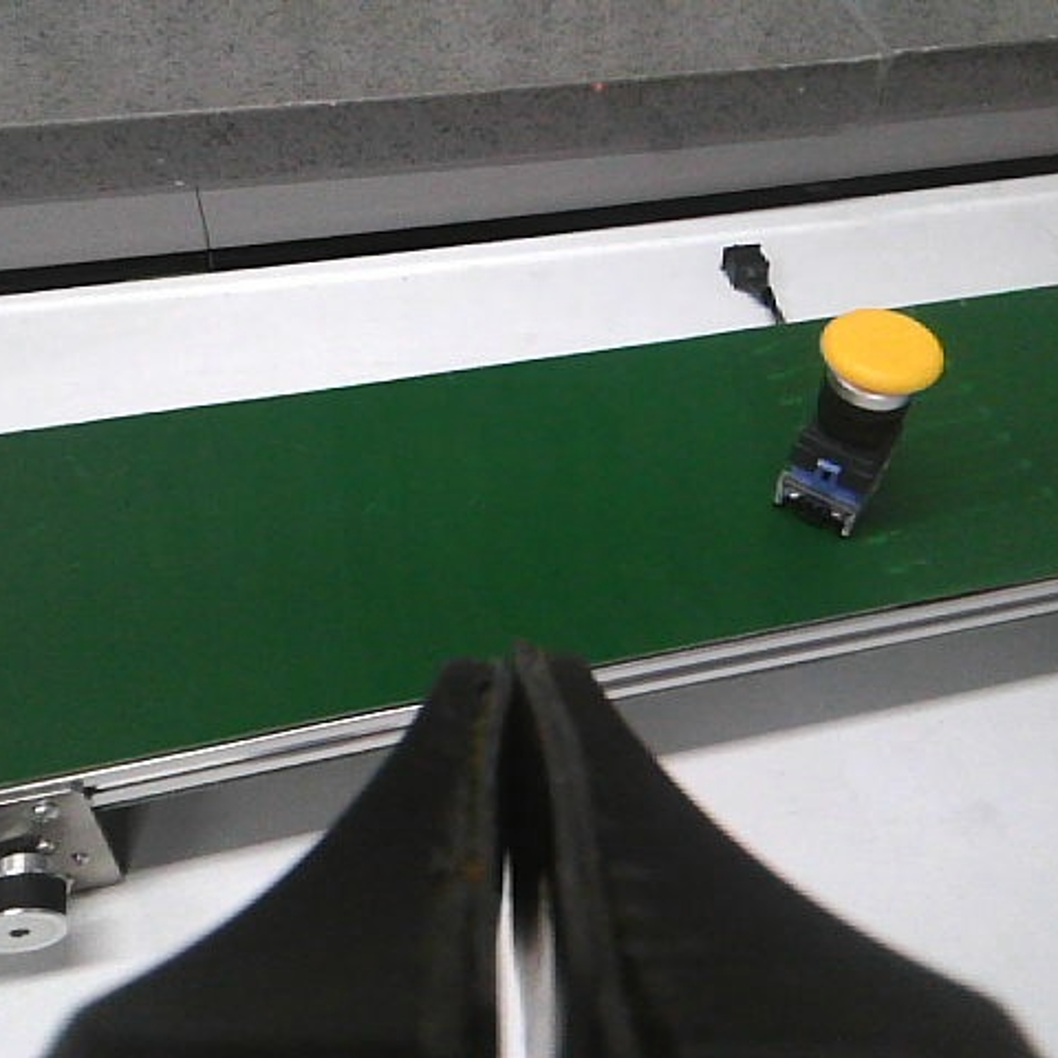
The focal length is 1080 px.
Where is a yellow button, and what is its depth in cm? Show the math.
Location: (882, 351)
Endpoints: (823, 352), (942, 352)
Span in pixels = 942 - 823 = 119 px
Actual span: about 3.5 cm
Distance = focal length * actual span / span in pixels = 1080 * 3.5 / 119 = 31.8 cm
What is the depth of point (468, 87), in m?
0.546
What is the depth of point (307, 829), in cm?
38.6
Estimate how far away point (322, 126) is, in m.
0.541
